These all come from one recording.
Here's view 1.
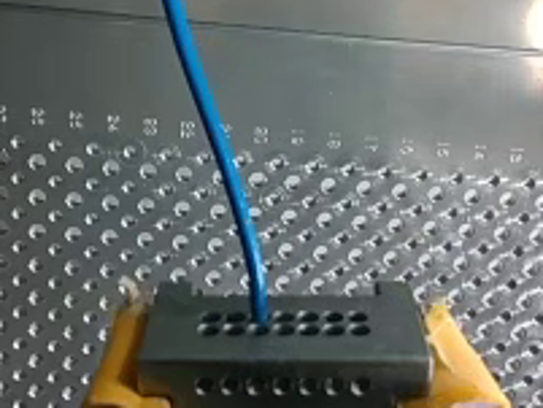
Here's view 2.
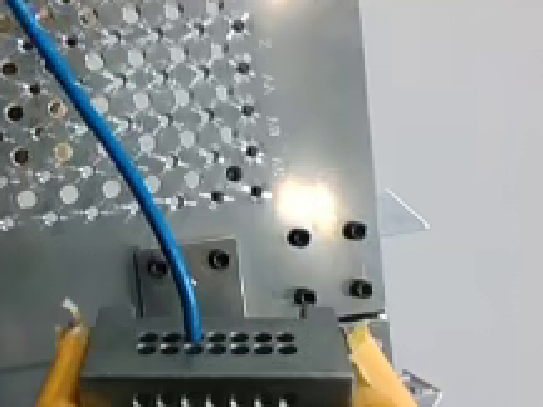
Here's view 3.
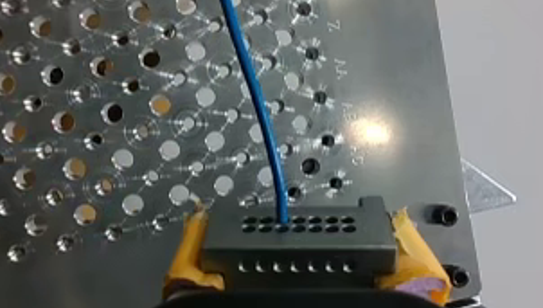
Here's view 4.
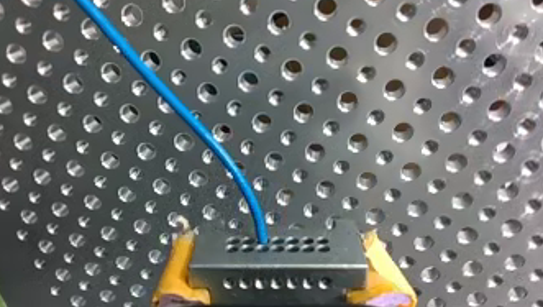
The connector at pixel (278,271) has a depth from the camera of 11.9cm.
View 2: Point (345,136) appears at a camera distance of 38.4cm.
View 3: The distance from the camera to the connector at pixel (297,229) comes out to 12.7cm.
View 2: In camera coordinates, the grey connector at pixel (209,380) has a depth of 11.4cm.
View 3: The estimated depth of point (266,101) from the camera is 24.1cm.
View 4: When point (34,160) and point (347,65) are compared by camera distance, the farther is point (34,160).
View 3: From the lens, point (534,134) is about 28.3cm away.
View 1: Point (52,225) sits 45.2cm from the camera.
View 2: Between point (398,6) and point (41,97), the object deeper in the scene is point (398,6).
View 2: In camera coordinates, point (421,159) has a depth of 41.9cm.
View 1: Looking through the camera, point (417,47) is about 42.7cm away.
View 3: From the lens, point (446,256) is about 25.6cm away.
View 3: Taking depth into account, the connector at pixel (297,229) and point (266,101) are 12.2cm apart.
